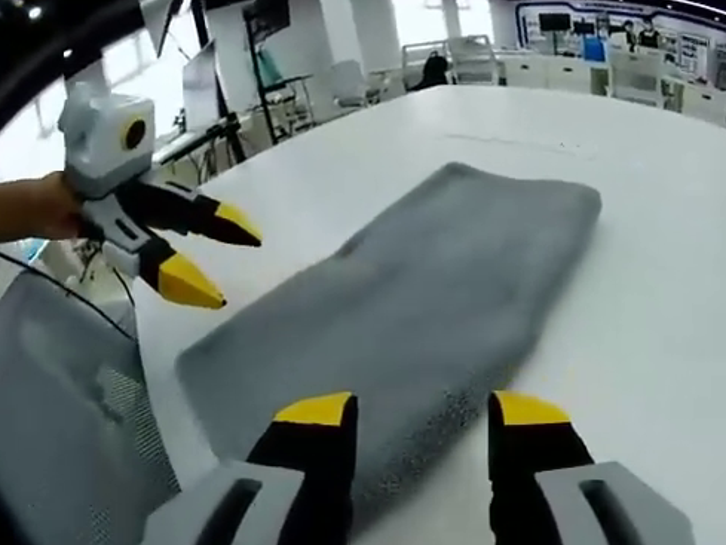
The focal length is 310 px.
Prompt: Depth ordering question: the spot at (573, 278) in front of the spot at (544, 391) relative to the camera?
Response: no

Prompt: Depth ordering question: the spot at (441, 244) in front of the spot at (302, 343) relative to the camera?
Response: no

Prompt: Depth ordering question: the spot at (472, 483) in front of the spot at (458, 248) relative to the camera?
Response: yes

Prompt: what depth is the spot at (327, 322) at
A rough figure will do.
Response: 23 centimetres

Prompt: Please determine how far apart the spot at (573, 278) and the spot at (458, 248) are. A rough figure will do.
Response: 10 centimetres

